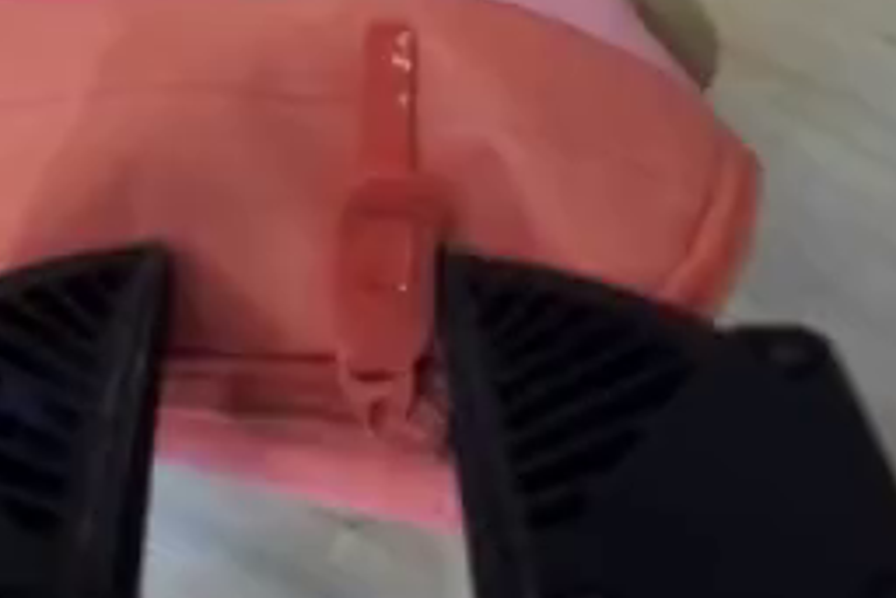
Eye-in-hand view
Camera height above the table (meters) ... 0.226
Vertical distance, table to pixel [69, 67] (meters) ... 0.047
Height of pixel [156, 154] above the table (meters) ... 0.062
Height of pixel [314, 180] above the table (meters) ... 0.064
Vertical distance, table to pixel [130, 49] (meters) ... 0.044
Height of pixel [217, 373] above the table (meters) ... 0.091
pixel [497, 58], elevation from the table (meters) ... 0.039
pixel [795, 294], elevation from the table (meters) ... 0.000
